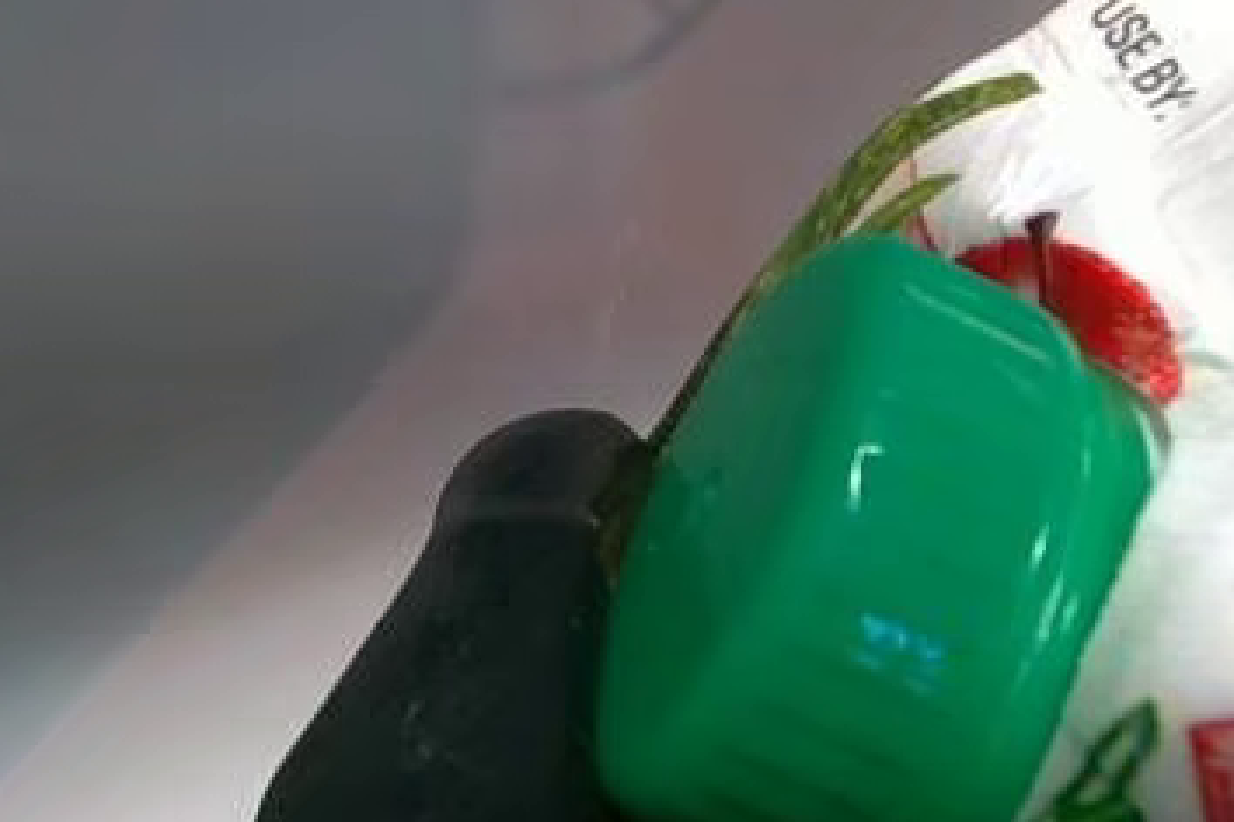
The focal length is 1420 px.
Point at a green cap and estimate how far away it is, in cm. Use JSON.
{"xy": [841, 691], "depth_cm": 6.1}
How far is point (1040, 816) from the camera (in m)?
0.065
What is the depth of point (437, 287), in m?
0.390
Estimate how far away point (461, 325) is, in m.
0.387
